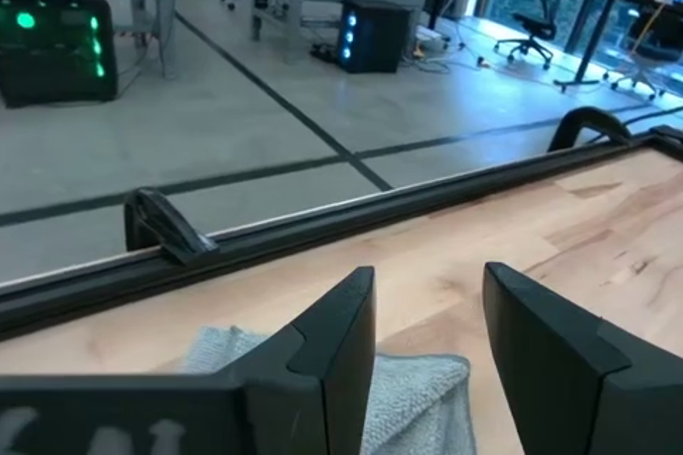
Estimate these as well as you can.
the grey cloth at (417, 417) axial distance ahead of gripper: 8.0 centimetres
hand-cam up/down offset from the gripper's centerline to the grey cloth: Down: 12.0 centimetres
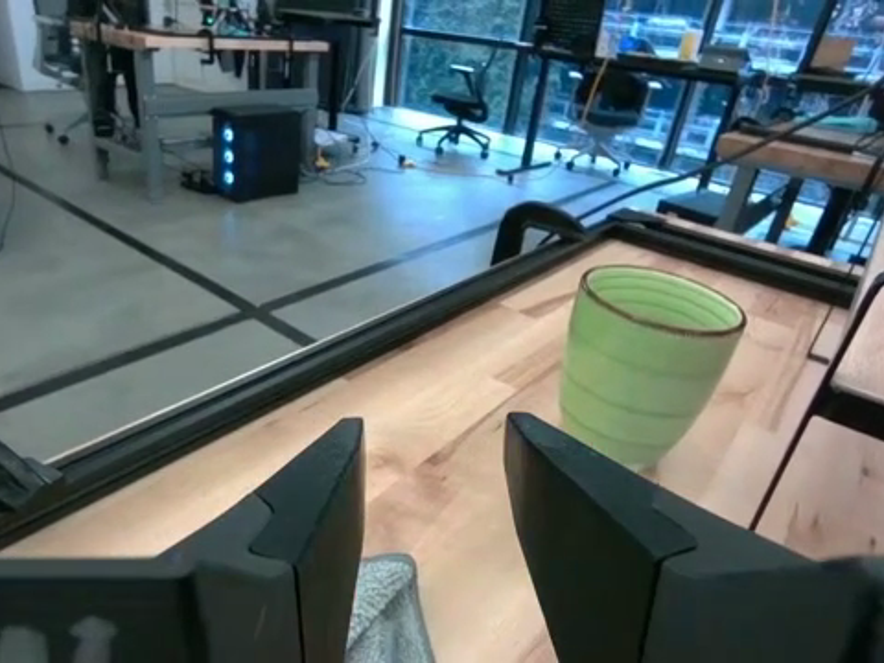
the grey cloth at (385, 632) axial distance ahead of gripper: 8.4 centimetres
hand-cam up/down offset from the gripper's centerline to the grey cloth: Down: 13.4 centimetres
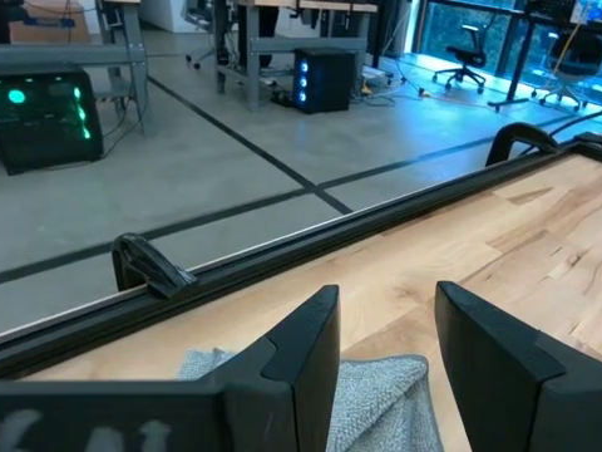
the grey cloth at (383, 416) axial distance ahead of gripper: 7.9 centimetres
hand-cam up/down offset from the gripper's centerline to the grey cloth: Down: 11.7 centimetres
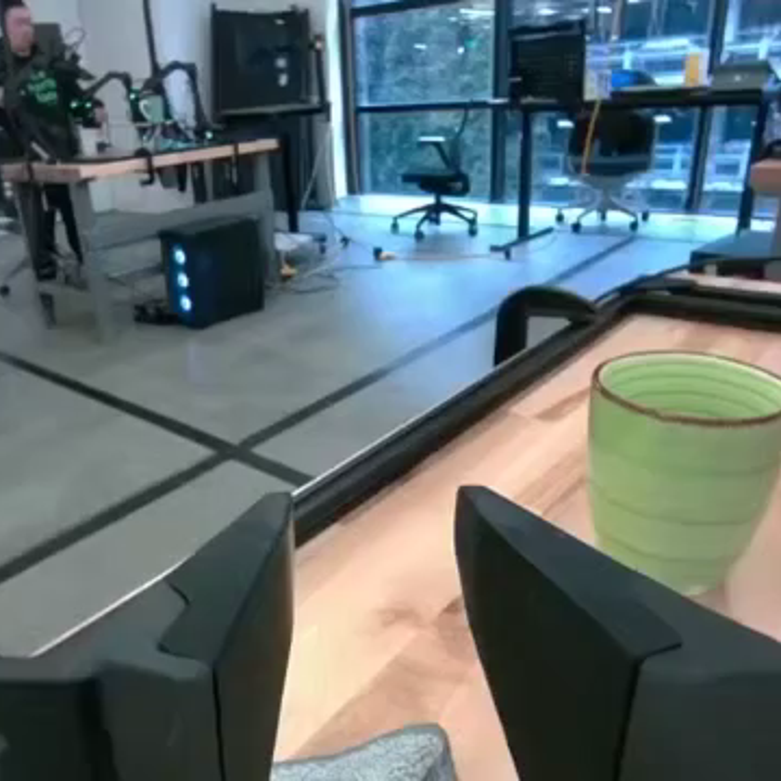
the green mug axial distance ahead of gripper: 18.7 centimetres
